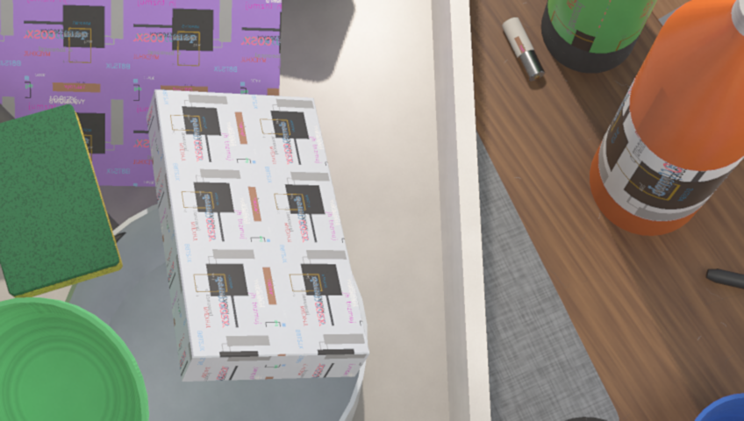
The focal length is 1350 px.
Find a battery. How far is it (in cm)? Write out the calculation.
Position in the image: (523, 49)
Opposite edges: (508, 19), (538, 78)
Apparent size = √((538 − 508)² + (78 − 19)²) = 66 px
Real size ≈ 5.3 cm
Distance from the camera = focal length × real size / apparent size = 1350 × 5.3 / 66 = 108.4 cm
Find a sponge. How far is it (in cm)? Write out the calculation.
Position in the image: (51, 206)
Opposite edges: (17, 118), (67, 285)
Apparent size = √((67 − 17)² + (285 − 118)²) = 174 px
Real size ≈ 11.2 cm
Distance from the camera = focal length × real size / apparent size = 1350 × 11.2 / 174 = 86.9 cm
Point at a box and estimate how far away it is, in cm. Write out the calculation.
Position in the image: (253, 239)
Opposite edges: (163, 245), (339, 221)
Apparent size = √((339 − 163)² + (245 − 221)²) = 178 px
Real size ≈ 11.3 cm
Distance from the camera = focal length × real size / apparent size = 1350 × 11.3 / 178 = 85.7 cm
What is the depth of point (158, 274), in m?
0.996
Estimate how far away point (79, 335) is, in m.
0.837
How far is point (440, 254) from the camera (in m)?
1.007
